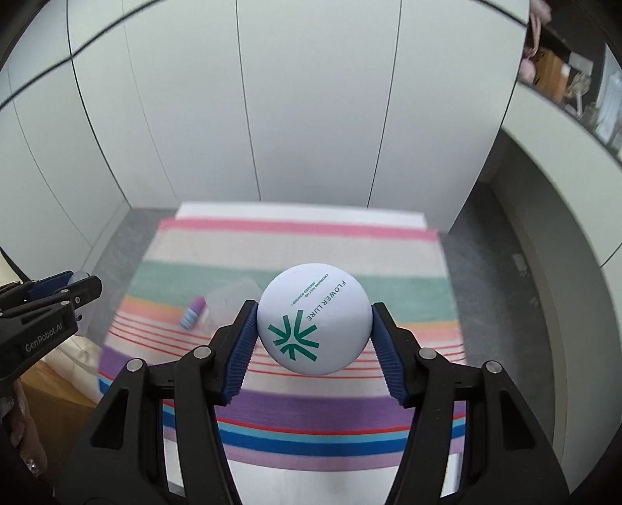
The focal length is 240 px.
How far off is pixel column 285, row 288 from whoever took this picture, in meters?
0.109 m
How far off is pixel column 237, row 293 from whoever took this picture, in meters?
0.379 m
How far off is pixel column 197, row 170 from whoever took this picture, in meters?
0.937 m
